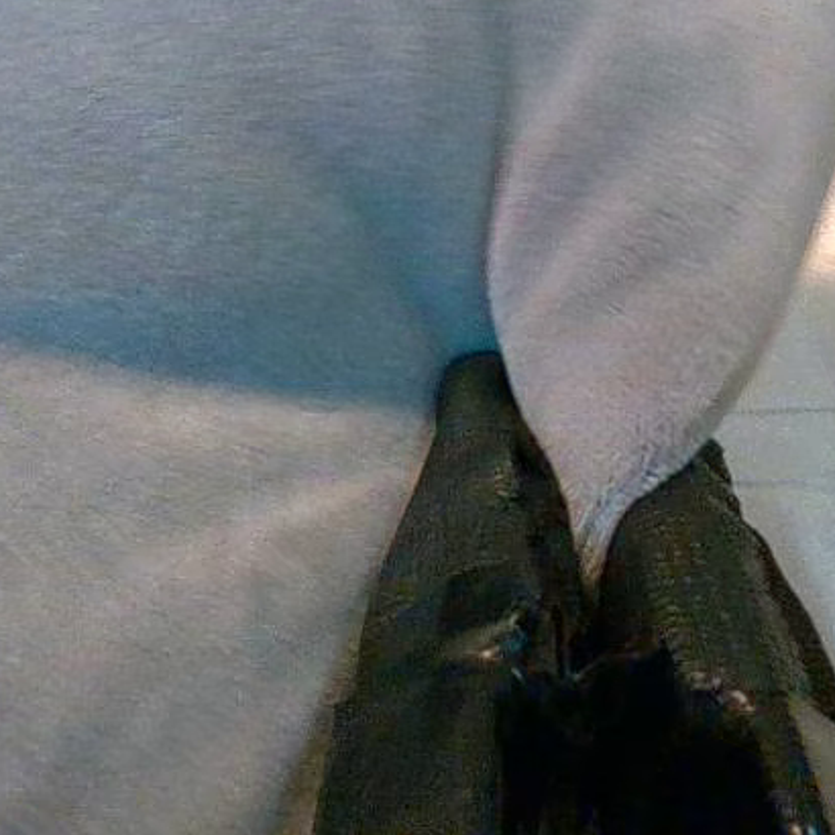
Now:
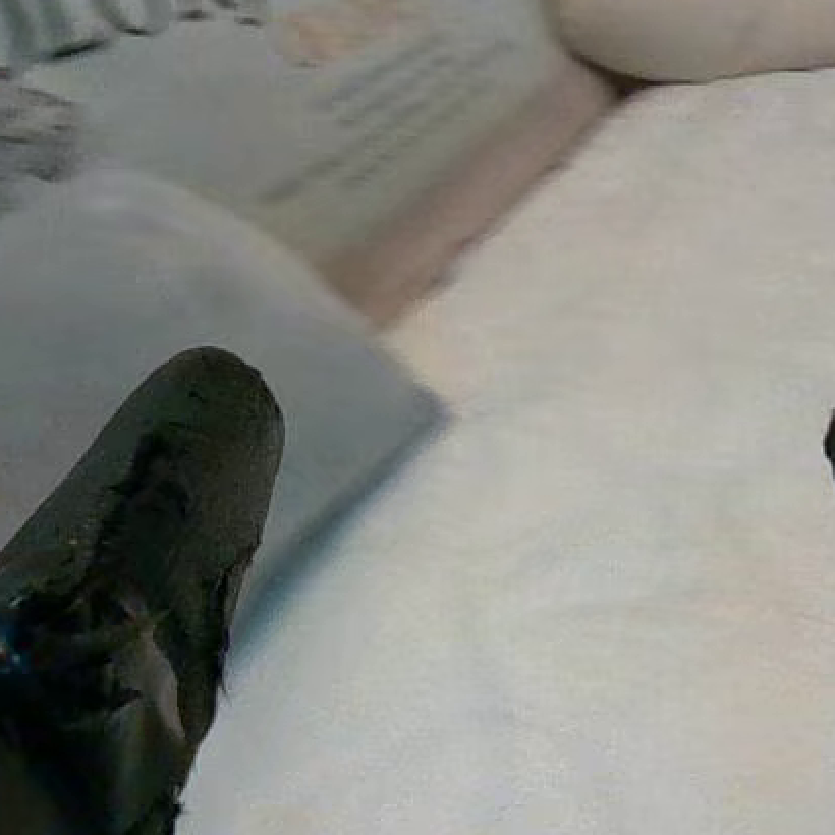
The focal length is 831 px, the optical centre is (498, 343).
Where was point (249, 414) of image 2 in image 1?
on the gripper
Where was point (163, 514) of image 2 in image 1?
on the gripper
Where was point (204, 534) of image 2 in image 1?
on the gripper
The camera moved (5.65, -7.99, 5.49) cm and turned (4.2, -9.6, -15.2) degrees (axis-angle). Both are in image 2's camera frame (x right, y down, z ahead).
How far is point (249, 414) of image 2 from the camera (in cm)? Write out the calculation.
In image 1: it moves with the camera, so can't triangulate
Depth ≈ 9.3 cm
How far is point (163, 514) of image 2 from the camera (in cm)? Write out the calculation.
In image 1: it moves with the camera, so can't triangulate
Depth ≈ 7.0 cm
